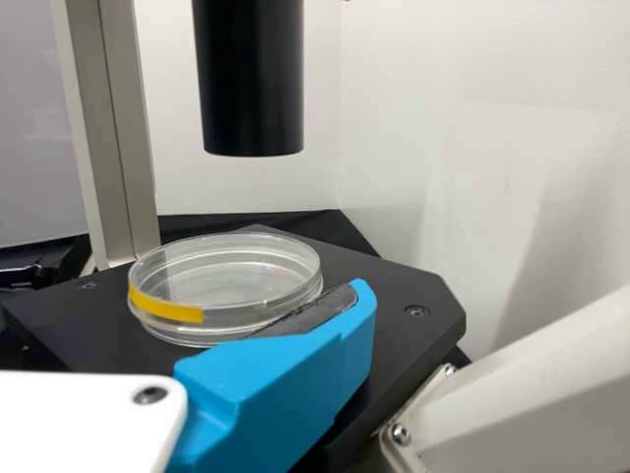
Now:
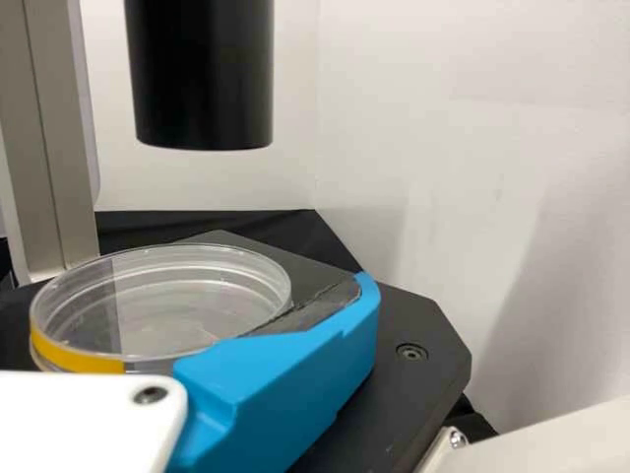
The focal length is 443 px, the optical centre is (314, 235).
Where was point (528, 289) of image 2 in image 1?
[534, 271]
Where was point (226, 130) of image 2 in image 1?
[270, 140]
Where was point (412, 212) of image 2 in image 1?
[430, 207]
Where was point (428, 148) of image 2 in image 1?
[442, 147]
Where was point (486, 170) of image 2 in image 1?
[494, 165]
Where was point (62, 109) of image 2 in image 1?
[132, 128]
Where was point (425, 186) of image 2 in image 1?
[440, 182]
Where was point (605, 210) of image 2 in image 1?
[597, 195]
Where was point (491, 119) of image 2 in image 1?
[496, 118]
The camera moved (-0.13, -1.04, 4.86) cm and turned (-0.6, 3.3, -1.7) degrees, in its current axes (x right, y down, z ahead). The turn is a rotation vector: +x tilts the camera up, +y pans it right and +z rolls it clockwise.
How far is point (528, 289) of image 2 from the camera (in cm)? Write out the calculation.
Same point in image 1: (534, 271)
Lens distortion: small
Corrected for the turn = (534, 271) rotated by (0.6, -3.3, 1.7) degrees = (502, 271)
Shift in x = 502 - 528 = -26 px
Pixels from centre = 502 - 314 = 188 px
Depth = (focal length * move right - pixels from centre * move ahead) / shift = (443 * (-0.13) - 188 * 4.86) / (-26) = (-57.59 - 913.68) / (-26) = -971.27 / (-26) = 37.4 cm
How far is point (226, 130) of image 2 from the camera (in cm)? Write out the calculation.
Same point in image 1: (270, 140)
Lens distortion: small
Corrected for the turn = (270, 140) rotated by (0.6, -3.3, 1.7) degrees = (247, 133)
Shift in x = 247 - 226 = 21 px
Pixels from centre = 247 - 314 = -67 px
Depth = (focal length * move right - pixels from centre * move ahead) / shift = (443 * (-0.13) - (-67) * 4.86) / 21 = (-57.59 - (-325.62)) / 21 = 268.03 / 21 = 12.8 cm
